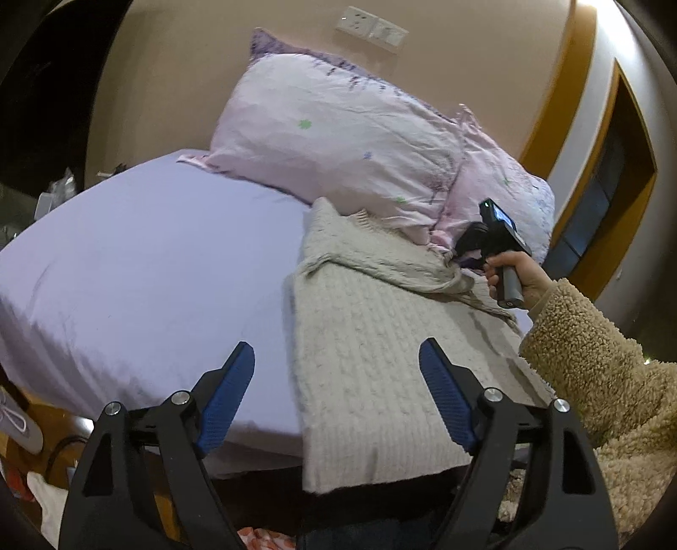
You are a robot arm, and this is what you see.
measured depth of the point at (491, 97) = 58.7cm
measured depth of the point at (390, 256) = 43.9cm
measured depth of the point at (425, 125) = 53.9cm
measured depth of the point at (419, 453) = 17.5cm
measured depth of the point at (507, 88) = 56.5cm
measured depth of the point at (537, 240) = 62.2cm
